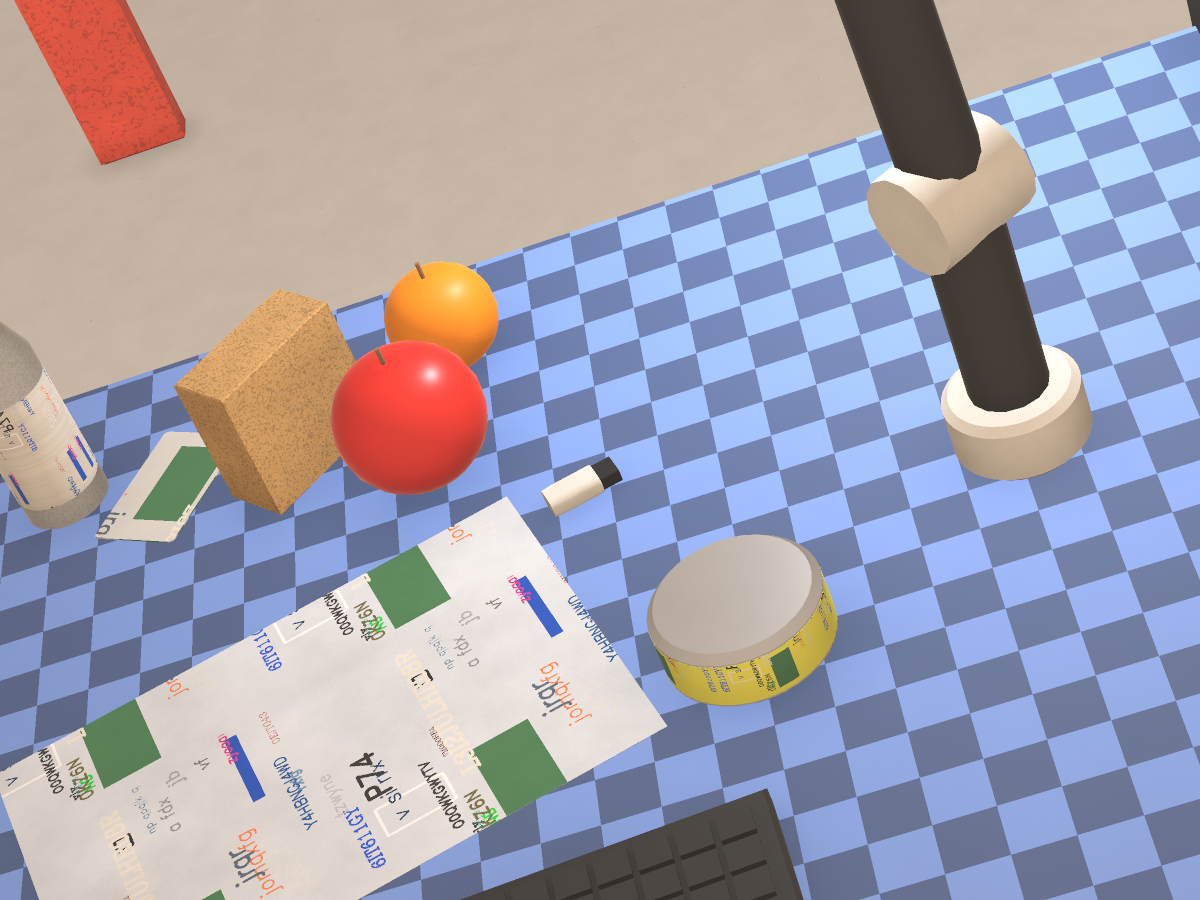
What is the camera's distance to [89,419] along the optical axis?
165.8 centimetres

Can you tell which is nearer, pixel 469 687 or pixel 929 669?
pixel 929 669

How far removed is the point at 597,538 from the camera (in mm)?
1433

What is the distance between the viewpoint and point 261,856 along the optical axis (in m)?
1.337

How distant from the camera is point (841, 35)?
3353mm

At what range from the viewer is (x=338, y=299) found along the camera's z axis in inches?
128.89

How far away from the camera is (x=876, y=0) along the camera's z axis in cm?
121.3

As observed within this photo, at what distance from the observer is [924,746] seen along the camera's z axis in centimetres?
125.6

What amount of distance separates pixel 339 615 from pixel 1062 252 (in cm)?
42.0

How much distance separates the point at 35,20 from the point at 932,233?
96.88 inches

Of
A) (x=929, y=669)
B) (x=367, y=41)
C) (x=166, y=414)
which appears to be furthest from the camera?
(x=367, y=41)

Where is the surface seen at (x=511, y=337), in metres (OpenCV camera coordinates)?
(-0.049, -0.063, 1.585)

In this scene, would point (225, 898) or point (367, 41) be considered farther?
point (367, 41)

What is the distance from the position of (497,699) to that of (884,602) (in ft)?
0.629

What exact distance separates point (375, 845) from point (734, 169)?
6.489ft

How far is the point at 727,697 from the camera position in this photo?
130.4cm

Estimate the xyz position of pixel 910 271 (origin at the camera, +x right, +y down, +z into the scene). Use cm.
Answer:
(16.5, -9.5, 151.5)

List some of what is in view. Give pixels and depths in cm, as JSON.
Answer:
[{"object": "can", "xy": [742, 620], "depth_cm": 130.1}, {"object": "box", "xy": [270, 399], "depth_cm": 150.4}]
